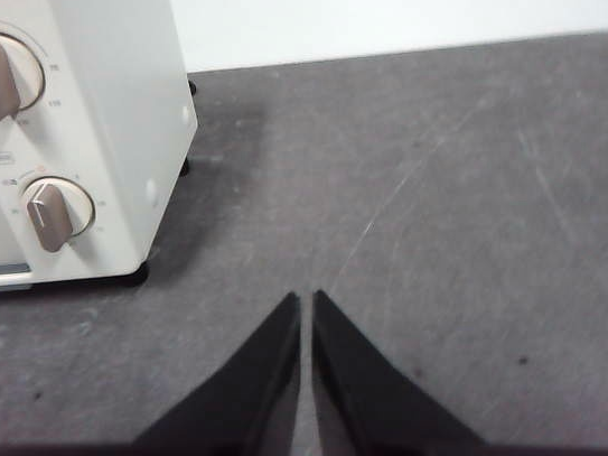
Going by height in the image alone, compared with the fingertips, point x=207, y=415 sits lower.
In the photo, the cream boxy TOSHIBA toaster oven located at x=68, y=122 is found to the left of the gripper.
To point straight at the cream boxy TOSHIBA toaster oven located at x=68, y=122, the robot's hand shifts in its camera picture up.
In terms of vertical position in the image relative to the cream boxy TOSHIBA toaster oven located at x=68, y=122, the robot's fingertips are further down.
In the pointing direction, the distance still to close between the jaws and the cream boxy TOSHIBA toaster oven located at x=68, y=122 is 5.3 in.
